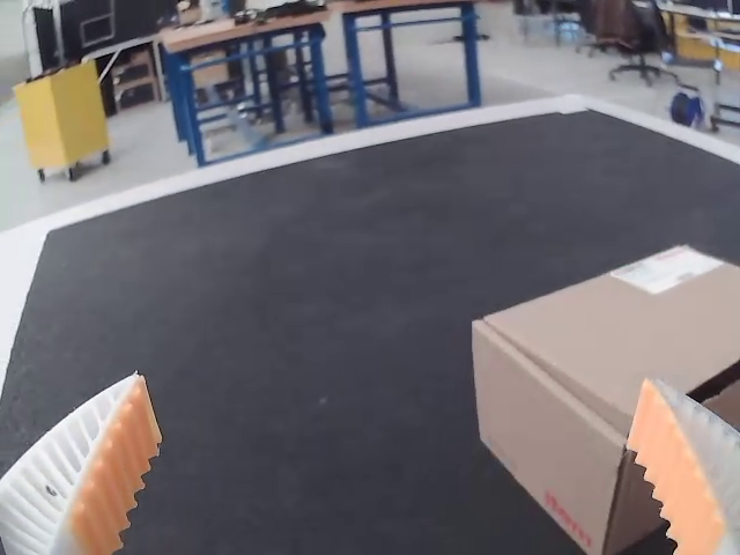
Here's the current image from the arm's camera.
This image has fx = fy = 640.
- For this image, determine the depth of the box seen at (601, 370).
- Roughly 28.4 centimetres
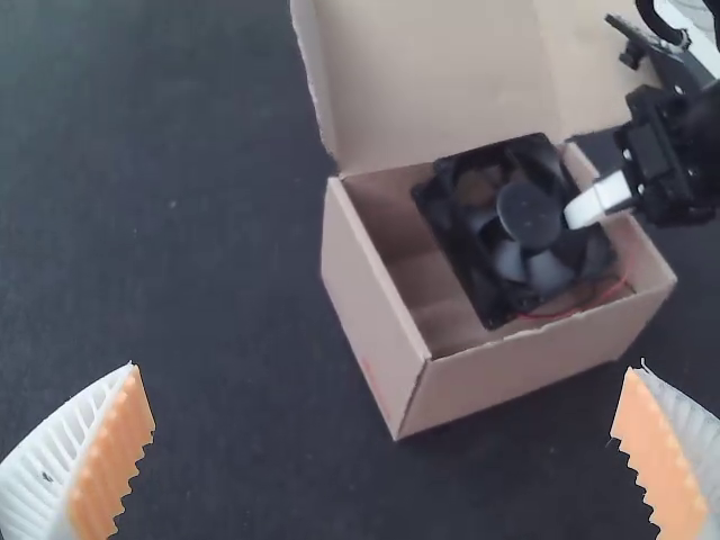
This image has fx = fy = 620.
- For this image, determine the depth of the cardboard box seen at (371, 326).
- Roughly 33.3 centimetres
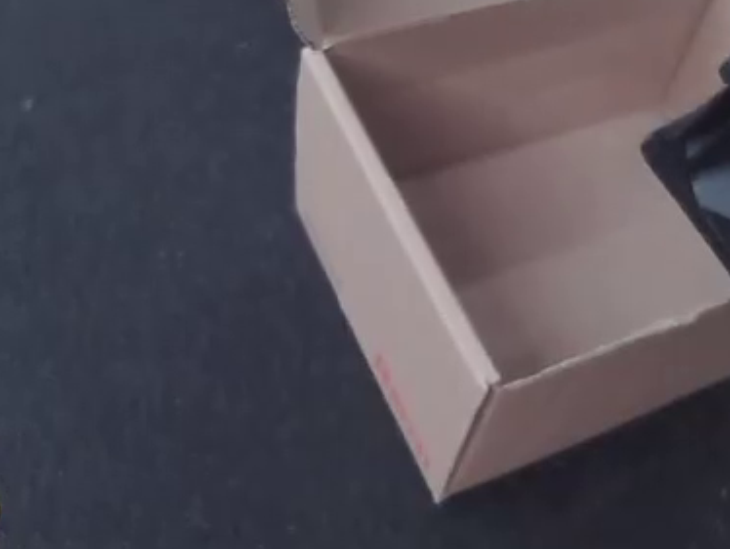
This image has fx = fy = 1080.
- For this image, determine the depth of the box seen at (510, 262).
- Roughly 40.0 centimetres
